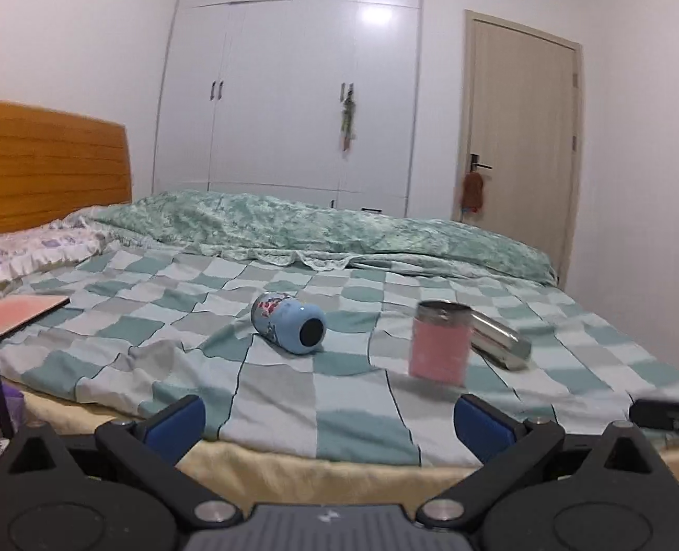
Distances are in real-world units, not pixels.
**Question:** What's the distance between point (288,374) and point (236,215)?
**Answer:** 1.01 m

**Question:** What's the distance between point (359,205) and point (256,449)?
**Answer:** 2.16 m

**Question:** What's the distance between point (361,10) and point (259,35)?
**Answer:** 0.70 m

**Question:** Quick one: point (288,374) or point (256,449), which is farther out from the camera?
**Answer:** point (288,374)

**Question:** Guess how far point (361,10) is from the lens.
**Answer:** 2.17 m

**Question:** If you measured from the camera, would point (259,35) or point (146,468) be closer?
**Answer:** point (146,468)

**Question:** Estimate the camera's range to point (236,215).
**Answer:** 1.40 m

**Question:** For this image, determine the depth of point (359,205).
**Answer:** 2.41 m

